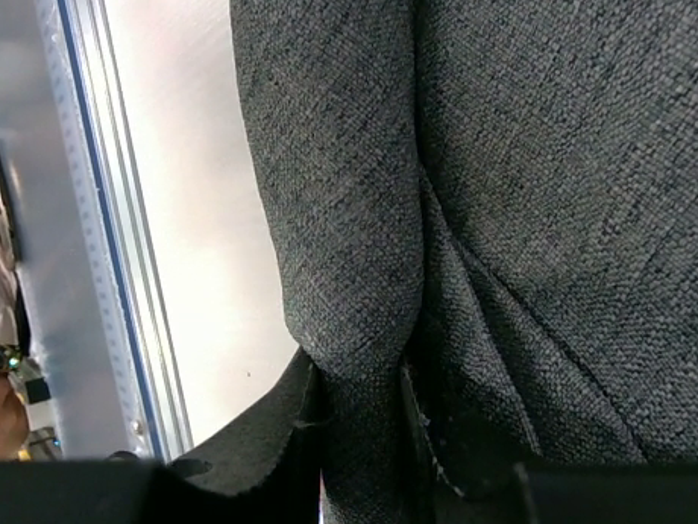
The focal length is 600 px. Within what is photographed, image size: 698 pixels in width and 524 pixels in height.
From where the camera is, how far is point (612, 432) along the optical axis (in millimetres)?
101

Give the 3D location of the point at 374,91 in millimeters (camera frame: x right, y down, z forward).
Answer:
(5, -34, 118)

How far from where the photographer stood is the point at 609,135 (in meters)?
0.10

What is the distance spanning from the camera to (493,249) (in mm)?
121

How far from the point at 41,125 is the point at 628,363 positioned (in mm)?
489

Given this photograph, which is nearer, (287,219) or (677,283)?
(677,283)

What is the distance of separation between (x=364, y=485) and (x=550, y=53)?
9.2 centimetres

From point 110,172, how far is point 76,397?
0.32 m

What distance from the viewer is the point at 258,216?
20.6 centimetres

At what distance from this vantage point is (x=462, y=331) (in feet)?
0.40

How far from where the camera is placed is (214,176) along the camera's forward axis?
23.0 centimetres

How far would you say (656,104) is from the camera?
88 millimetres

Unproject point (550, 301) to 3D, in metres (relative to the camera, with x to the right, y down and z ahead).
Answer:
(0.038, 0.008, 0.112)

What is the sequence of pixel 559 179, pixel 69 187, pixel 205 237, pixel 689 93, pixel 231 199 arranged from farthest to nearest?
pixel 69 187 → pixel 205 237 → pixel 231 199 → pixel 559 179 → pixel 689 93

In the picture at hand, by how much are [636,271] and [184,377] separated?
0.838ft

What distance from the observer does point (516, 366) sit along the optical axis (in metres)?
0.12

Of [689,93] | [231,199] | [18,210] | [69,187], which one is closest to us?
[689,93]

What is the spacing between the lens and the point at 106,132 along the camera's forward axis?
33.2cm

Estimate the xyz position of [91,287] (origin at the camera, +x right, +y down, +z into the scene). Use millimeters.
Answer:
(-183, 18, 427)

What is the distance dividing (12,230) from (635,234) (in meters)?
0.78

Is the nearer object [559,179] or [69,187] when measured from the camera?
[559,179]

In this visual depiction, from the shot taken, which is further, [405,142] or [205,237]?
[205,237]
